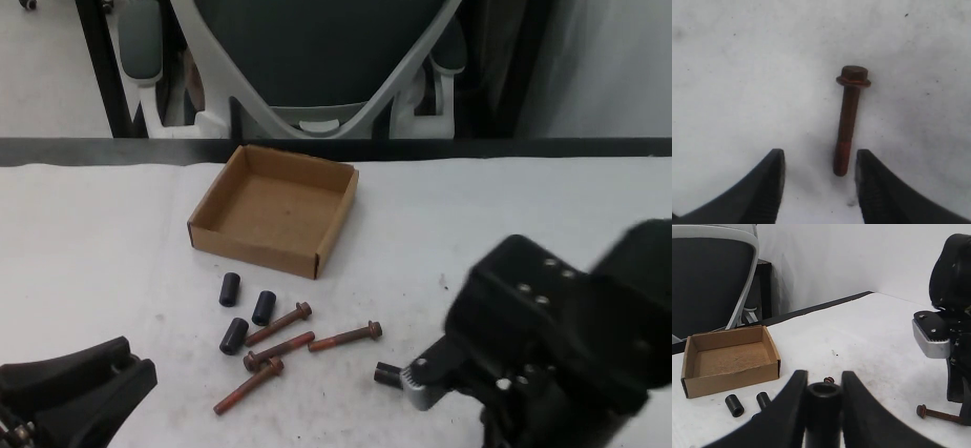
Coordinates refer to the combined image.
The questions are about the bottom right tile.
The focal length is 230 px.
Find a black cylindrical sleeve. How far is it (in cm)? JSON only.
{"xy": [824, 411], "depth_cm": 10.1}
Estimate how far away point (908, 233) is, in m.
0.80
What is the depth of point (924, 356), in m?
0.52
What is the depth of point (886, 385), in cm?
42.2
